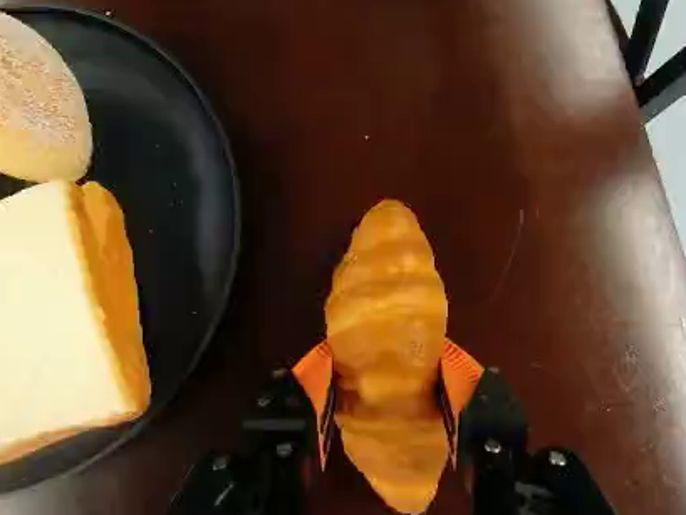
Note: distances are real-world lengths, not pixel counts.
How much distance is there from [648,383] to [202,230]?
249mm

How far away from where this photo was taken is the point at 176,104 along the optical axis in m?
0.236

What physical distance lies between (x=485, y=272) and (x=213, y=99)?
183 mm

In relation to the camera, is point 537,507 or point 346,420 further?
point 346,420

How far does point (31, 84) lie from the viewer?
0.198m

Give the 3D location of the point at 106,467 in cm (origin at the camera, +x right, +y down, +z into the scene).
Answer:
(-11.9, 10.6, 20.6)

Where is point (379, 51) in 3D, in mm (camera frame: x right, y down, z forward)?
(23, -121, 246)

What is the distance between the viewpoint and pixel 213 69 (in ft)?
0.828

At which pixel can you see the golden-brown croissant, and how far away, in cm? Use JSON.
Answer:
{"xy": [389, 316], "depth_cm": 16.7}

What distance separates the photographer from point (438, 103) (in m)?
0.236

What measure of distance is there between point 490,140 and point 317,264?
12.1cm

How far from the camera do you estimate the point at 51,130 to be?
0.200 metres

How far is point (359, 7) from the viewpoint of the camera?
9.99 inches

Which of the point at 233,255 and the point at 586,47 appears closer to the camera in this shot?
the point at 233,255

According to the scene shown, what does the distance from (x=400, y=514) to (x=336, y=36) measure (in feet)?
0.879

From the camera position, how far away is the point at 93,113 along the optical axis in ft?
0.812

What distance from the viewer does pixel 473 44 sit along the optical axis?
0.242 metres

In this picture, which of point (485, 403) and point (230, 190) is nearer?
point (485, 403)
